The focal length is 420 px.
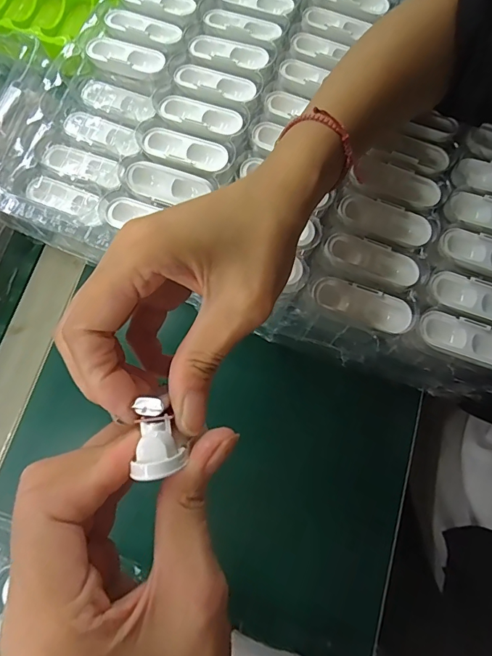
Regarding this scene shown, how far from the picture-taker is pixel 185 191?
11.56 inches

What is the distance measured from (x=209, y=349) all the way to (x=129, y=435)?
44mm

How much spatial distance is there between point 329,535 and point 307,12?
1.389 ft

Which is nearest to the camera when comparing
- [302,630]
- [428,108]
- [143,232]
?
[143,232]

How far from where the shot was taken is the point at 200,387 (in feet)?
0.590

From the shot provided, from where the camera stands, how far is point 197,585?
0.551 feet

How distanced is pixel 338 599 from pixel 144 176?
340mm

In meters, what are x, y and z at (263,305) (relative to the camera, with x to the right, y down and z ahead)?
(0.007, -0.011, 0.173)

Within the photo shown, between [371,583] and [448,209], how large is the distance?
11.03 inches

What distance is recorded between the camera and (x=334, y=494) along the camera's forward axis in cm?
36.5

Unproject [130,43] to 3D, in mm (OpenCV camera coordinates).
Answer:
(-93, -231, 304)

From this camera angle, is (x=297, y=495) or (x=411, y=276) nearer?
(x=411, y=276)

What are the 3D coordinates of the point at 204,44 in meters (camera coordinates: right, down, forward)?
(-0.034, -0.232, 0.308)

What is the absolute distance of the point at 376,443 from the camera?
35.6 centimetres

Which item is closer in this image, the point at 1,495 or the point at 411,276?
the point at 411,276

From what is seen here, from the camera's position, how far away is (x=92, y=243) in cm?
27.4

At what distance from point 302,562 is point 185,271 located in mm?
281

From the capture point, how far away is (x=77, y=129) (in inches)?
12.33

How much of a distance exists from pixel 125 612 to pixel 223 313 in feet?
0.341

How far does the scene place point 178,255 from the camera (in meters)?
0.162

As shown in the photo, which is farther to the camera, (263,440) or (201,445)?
(263,440)

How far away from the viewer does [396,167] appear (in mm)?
298

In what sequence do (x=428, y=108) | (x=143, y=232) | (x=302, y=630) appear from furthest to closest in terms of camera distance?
(x=302, y=630) > (x=428, y=108) > (x=143, y=232)
